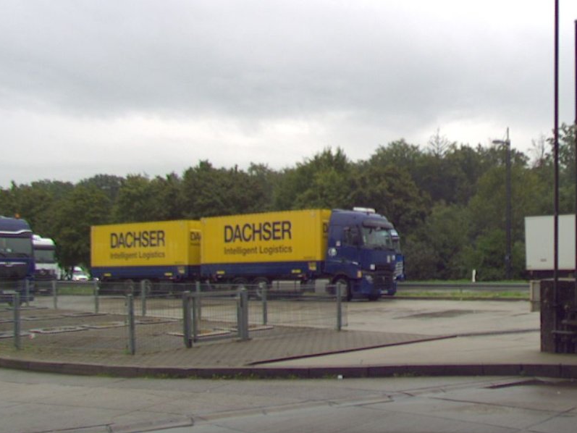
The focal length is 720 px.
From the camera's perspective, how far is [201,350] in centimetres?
1198

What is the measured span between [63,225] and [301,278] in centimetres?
4529

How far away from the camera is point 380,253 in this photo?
101 feet

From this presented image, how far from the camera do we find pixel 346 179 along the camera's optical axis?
56130mm

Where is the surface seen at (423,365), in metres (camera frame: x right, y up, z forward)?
(1.77, -1.91, 9.33)

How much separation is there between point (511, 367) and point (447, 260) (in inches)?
1714

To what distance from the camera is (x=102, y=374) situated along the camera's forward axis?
10.5 meters

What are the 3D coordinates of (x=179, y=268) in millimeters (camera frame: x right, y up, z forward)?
(-5444, -2587, 37705)

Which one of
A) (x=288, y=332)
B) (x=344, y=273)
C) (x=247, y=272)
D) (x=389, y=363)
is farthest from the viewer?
(x=247, y=272)

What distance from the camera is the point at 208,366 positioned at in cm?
1024

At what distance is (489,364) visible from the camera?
924 centimetres

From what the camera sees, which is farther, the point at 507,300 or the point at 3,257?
the point at 3,257

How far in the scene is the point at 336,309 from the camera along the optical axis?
14511 mm

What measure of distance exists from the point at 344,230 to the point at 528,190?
2133 cm

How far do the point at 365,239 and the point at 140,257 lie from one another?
47.6ft

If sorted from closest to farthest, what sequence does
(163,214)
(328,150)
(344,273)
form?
(344,273) < (328,150) < (163,214)

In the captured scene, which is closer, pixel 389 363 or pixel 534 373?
pixel 534 373

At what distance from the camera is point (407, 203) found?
55.6 meters

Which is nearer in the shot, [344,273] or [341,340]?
[341,340]

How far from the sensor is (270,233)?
33830mm

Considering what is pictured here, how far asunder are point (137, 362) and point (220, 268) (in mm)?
25174

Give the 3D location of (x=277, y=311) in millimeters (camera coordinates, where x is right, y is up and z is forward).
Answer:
(-224, -2051, 16104)

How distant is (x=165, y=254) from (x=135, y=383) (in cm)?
2877
